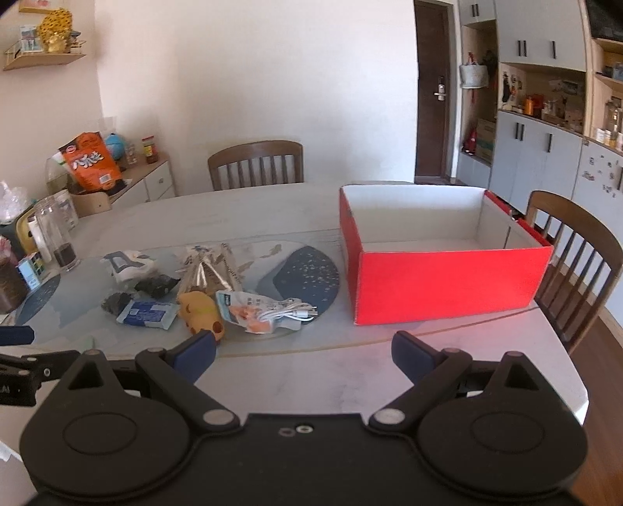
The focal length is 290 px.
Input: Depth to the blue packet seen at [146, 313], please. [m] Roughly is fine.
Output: ~0.38 metres
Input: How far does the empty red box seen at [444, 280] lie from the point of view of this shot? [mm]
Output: ~311 millimetres
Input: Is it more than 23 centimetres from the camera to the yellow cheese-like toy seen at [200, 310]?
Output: yes
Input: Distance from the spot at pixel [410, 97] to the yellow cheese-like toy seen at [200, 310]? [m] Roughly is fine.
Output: ~1.43 metres
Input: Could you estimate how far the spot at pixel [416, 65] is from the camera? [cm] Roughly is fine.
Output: ~112 centimetres
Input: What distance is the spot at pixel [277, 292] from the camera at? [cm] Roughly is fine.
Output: ~43 centimetres
